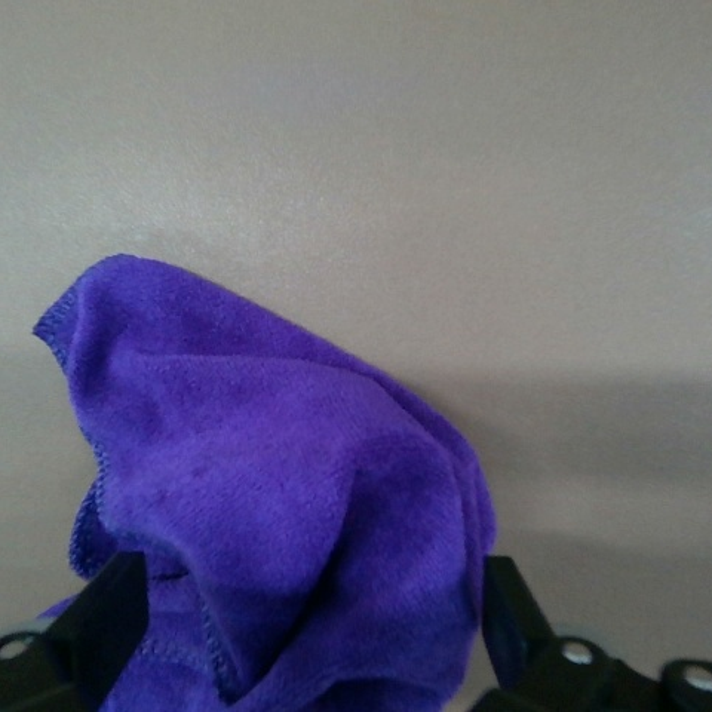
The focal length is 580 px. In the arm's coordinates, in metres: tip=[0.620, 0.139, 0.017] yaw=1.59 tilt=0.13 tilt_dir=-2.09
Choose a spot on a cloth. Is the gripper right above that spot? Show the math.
Cloth: pixel (306, 511)
Going straight down, the gripper lands at: (320, 567)
Offset right in the image ≈ 0.000 m
Offset up in the image ≈ 0.024 m
Image right, in the arm's axes = (cos(yaw), sin(yaw)) = (cos(1.59), sin(1.59)) = (-0.019, 1.000)
Image up, in the arm's axes = (-sin(yaw), cos(yaw)) = (-1.000, -0.019)
Move = offset right × image right + offset up × image up = 0.000 × (-0.019, 1.000) + 0.024 × (-1.000, -0.019) = (-0.024, 0.000) m
Goal = tip + move = (0.620, 0.139) + (-0.024, 0.000) = (0.596, 0.139) m
Distance to move = √((-0.024)² + 0.000²) = 0.024 m
Lined up (within 0.02 m)? 0.024 ≥ 0.02, so no
